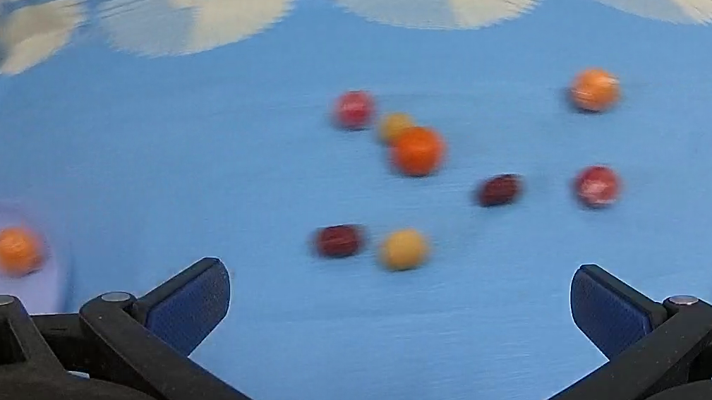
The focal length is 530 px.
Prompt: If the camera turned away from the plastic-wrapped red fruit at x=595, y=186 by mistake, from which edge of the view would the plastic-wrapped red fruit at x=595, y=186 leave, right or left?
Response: right

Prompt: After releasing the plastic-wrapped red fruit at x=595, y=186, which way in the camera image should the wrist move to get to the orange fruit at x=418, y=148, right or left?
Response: left

